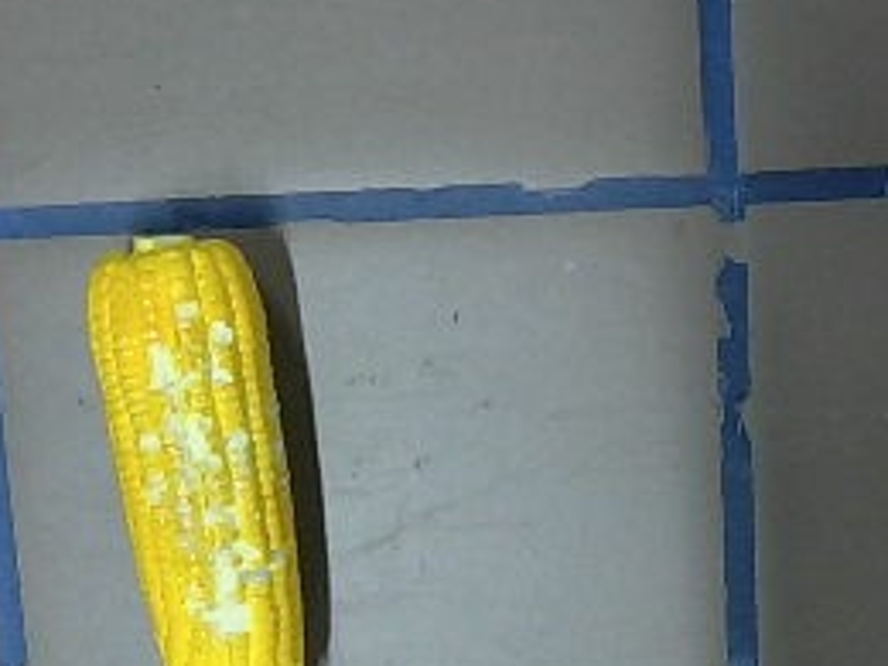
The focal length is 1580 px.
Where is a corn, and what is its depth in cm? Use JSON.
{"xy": [179, 326], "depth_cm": 45.1}
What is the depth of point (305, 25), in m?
0.480
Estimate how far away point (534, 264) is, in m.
0.491
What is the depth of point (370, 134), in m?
0.485
